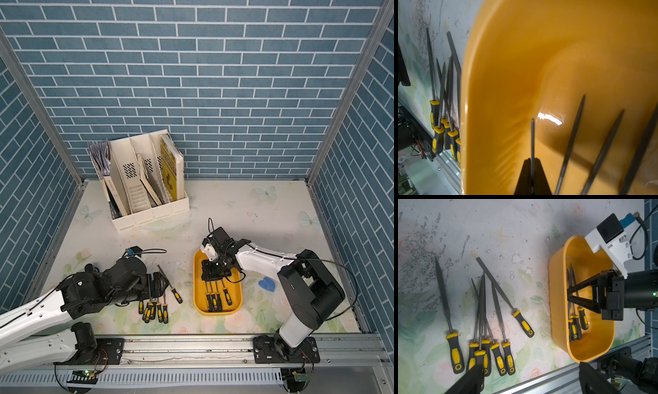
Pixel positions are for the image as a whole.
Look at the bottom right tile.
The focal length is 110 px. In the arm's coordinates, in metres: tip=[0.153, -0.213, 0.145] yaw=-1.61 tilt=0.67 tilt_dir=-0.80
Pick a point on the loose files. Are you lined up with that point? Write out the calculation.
Loose files: pixel (485, 333)
Going straight down, the gripper lands at: (497, 327)
Error right in the picture ≈ -0.022 m
Error up in the picture ≈ -0.007 m
Picture right, in the arm's axes = (cos(yaw), sin(yaw)) = (cos(-1.61), sin(-1.61)) = (-0.039, -0.999)
Picture up, in the arm's axes = (-sin(yaw), cos(yaw)) = (0.999, -0.039)
Move = error right × picture right + error up × picture up = -0.022 × (-0.039, -0.999) + (-0.007) × (0.999, -0.039) = (-0.006, 0.022) m
New position = tip + move = (0.153, -0.213) + (-0.006, 0.022) = (0.147, -0.191) m
Length of the move = √((-0.006)² + 0.022²) = 0.023 m
Lined up (within 0.02 m)? 0.023 ≥ 0.02, so no
